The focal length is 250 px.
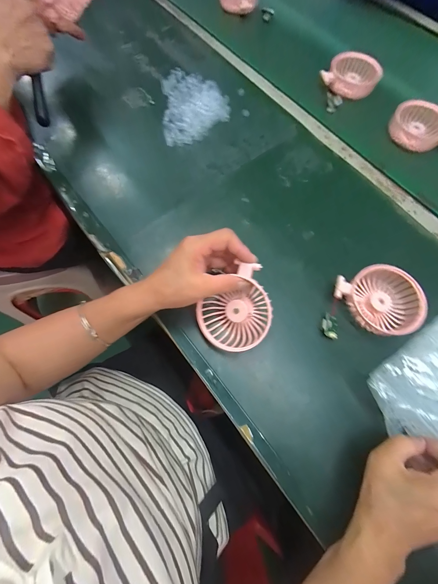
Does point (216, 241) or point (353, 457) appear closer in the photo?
point (216, 241)

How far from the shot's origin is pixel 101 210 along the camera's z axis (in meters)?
0.394

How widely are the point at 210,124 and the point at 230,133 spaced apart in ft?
0.135

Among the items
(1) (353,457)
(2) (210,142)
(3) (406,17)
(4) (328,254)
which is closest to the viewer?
(1) (353,457)

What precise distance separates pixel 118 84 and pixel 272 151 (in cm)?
33.2

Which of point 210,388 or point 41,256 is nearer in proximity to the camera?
point 210,388

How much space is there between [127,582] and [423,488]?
0.803 ft

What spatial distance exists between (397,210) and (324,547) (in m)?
0.440

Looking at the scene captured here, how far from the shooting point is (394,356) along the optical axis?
30.7 centimetres

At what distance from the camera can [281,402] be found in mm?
312

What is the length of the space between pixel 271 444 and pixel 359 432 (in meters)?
0.104

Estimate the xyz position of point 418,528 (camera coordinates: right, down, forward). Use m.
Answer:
(0.170, 0.201, 0.211)

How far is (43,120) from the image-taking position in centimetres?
38.8

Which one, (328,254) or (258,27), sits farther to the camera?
(258,27)

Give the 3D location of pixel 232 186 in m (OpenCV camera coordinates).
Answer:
(0.022, -0.170, 0.399)

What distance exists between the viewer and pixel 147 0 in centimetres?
55.2

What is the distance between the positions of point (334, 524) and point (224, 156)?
51.1 cm

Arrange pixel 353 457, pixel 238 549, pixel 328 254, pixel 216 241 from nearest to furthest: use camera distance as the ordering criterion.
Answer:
pixel 216 241, pixel 353 457, pixel 328 254, pixel 238 549

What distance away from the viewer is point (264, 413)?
30.3cm

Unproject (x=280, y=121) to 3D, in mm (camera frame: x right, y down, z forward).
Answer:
(111, -307, 445)

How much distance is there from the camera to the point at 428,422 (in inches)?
9.63

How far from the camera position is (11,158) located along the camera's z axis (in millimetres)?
342

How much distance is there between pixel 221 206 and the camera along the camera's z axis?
38.9 cm
